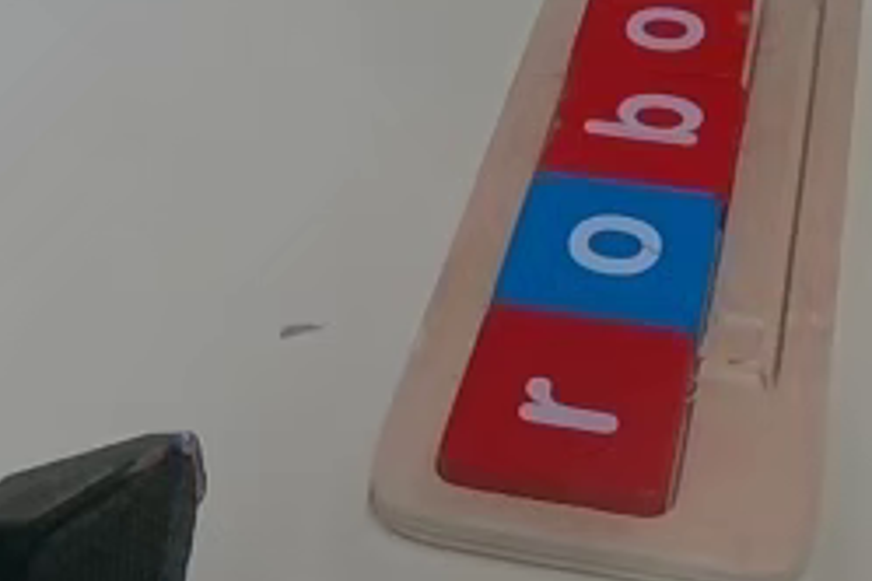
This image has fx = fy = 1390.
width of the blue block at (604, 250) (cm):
3
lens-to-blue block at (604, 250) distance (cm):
19
